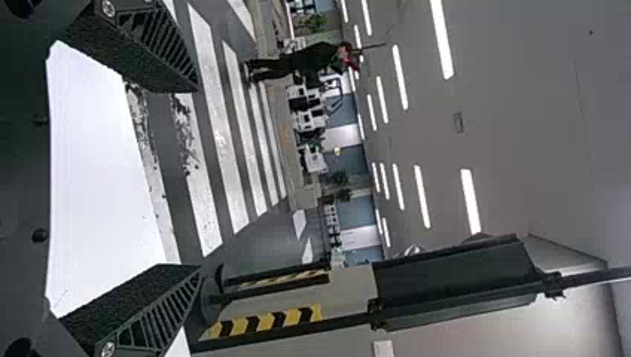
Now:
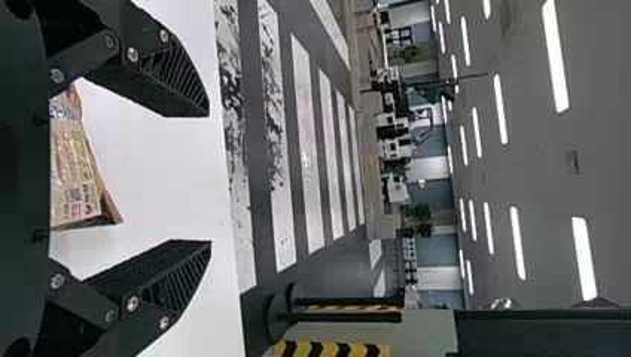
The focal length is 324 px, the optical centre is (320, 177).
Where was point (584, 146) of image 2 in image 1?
[466, 108]
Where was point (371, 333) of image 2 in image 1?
[303, 298]
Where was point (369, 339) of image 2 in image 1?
[302, 303]
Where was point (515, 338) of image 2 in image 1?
[421, 277]
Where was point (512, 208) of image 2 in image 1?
[416, 167]
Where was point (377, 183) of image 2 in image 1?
[294, 155]
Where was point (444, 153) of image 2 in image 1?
[355, 121]
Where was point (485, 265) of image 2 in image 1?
[398, 220]
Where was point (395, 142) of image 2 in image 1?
[308, 113]
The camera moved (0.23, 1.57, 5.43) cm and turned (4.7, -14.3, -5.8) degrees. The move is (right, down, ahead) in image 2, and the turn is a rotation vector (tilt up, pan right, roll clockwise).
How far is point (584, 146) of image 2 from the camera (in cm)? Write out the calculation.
In image 1: (466, 108)
Lens distortion: small
With the camera's turn undone = (466, 108) rotated by (-4.7, 14.3, 5.8) degrees = (581, 148)
Disparity in x = 581 - 584 = -3 px, too small to triangulate
Depth ≈ 317.3 cm
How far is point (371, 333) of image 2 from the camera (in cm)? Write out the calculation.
In image 1: (303, 298)
Lens distortion: small
With the camera's turn undone = (303, 298) rotated by (-4.7, 14.3, 5.8) degrees = (371, 333)
Disparity in x = 371 - 371 = 0 px, too small to triangulate
Depth ≈ 228.9 cm
